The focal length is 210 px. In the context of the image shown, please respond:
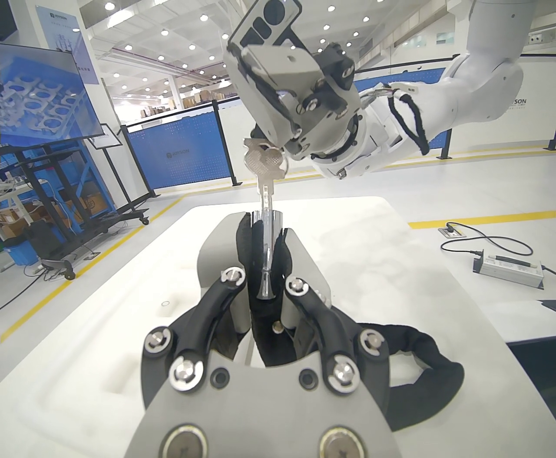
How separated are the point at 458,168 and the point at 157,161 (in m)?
4.01

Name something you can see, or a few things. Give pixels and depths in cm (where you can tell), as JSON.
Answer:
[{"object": "lock", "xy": [265, 255], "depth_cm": 11.0}, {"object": "silver key", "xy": [265, 168], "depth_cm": 13.3}, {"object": "black fabric-sleeved cable", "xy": [439, 376]}]

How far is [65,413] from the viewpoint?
16.2 centimetres

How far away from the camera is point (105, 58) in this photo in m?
3.47

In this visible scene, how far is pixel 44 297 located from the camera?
1.46 meters

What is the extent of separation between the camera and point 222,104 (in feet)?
8.90

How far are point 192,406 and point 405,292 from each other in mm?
312

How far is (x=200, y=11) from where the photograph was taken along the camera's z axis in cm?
339.1

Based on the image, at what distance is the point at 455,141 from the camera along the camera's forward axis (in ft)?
8.26

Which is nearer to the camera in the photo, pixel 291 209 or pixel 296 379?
pixel 296 379

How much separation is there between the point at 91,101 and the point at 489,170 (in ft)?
15.09

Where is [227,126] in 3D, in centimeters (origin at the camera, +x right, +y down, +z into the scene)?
(-54.0, -148.1, 286.6)

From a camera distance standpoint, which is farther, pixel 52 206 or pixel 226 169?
pixel 226 169

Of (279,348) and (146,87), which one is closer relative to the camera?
(279,348)

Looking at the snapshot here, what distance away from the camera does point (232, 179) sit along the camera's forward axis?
3.20m

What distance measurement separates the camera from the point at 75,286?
1.55 meters

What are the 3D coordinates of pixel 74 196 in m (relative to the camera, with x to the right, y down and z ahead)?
(-1.981, -0.378, 2.053)

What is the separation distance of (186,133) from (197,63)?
3.22m
